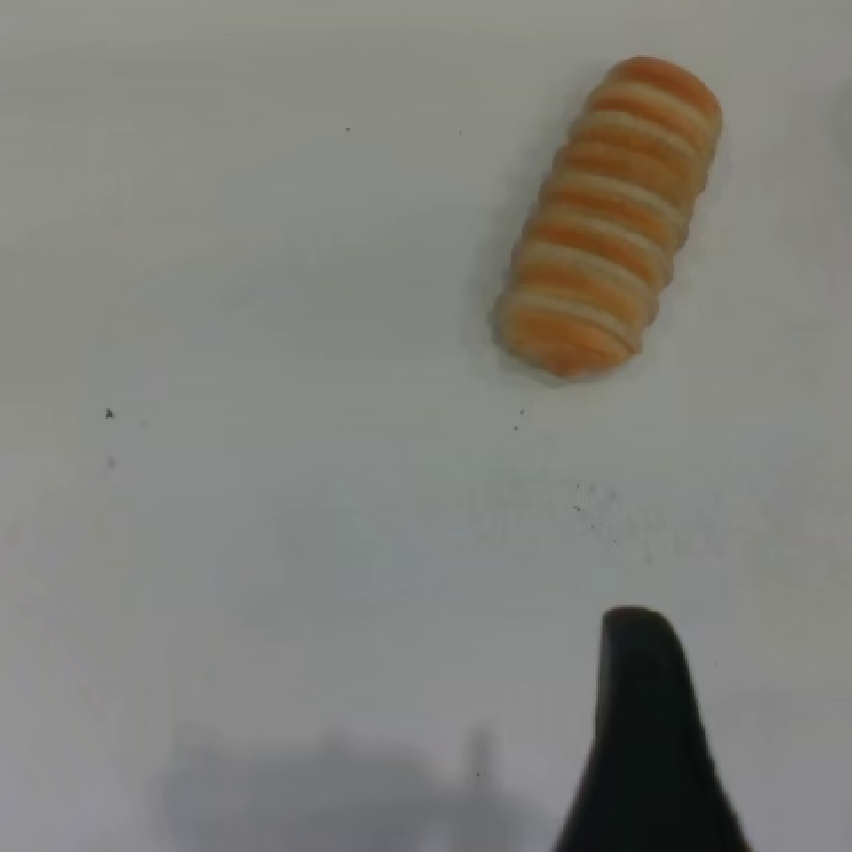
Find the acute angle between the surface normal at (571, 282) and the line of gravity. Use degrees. 13°
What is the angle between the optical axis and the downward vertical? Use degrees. 18°
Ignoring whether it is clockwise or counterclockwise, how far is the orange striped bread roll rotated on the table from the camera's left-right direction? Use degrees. 67°
